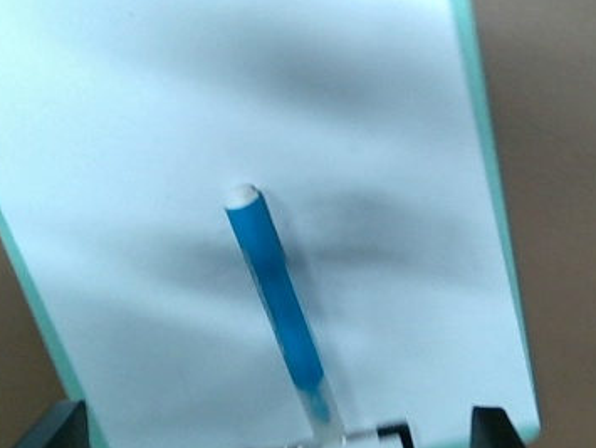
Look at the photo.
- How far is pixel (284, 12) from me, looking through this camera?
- Around 26 cm.
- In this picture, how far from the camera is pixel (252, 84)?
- Around 27 cm.
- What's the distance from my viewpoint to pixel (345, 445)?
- Around 33 cm.
